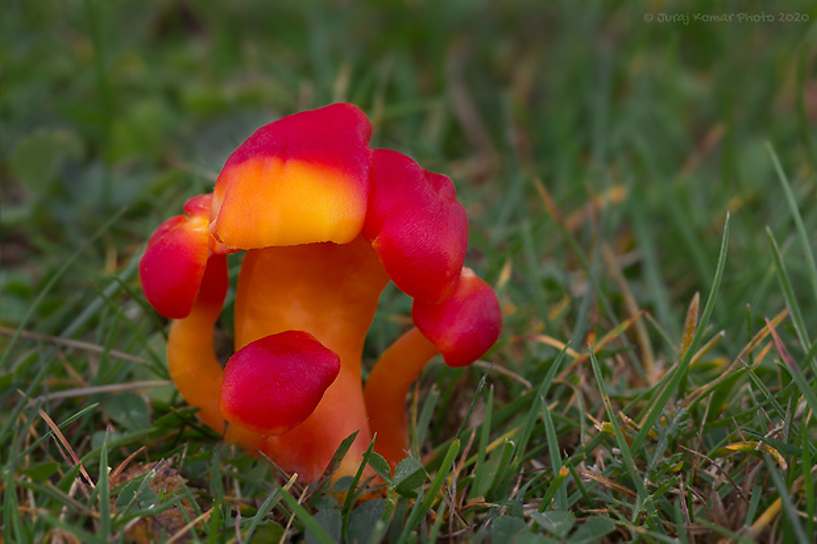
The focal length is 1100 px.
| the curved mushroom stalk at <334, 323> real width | 2 cm |
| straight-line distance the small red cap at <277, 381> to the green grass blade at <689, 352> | 6 cm |
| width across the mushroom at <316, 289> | 5 cm |
